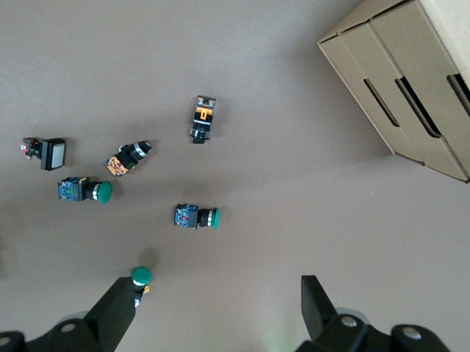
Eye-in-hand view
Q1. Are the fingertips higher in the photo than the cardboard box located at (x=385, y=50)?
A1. No.

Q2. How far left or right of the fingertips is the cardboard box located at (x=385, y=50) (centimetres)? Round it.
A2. From here, 17 centimetres right.

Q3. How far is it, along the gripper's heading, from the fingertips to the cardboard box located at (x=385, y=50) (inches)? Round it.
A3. It's 6 inches.

